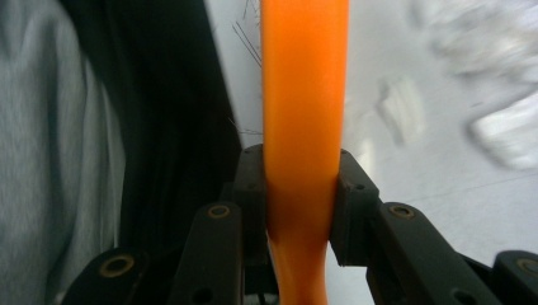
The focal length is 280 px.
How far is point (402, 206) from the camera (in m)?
0.074
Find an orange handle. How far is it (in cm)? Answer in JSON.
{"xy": [303, 24], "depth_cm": 6.9}
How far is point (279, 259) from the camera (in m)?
0.092
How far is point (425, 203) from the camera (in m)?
0.178
